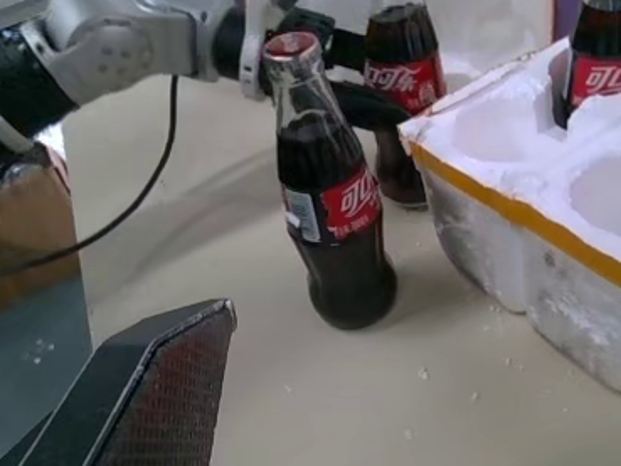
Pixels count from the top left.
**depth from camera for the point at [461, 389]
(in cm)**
36.5

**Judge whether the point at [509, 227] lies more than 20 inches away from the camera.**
No

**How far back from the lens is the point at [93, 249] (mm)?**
550

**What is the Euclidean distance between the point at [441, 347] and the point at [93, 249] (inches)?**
11.9

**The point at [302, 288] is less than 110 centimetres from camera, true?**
Yes

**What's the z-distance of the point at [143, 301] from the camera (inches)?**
19.1

